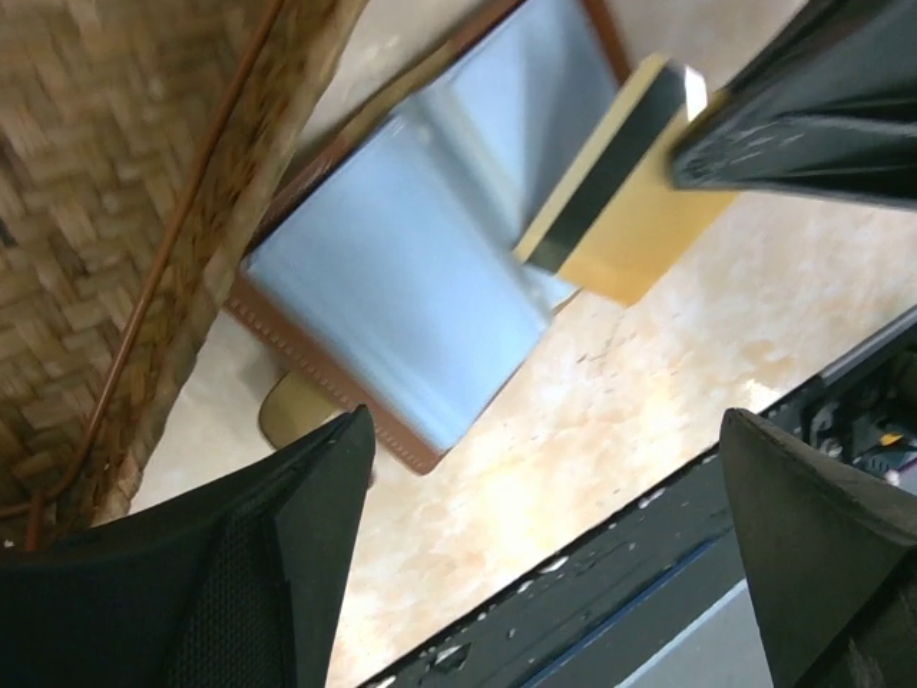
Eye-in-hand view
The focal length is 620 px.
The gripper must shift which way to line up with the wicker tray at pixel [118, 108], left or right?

left

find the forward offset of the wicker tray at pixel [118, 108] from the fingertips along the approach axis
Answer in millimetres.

60

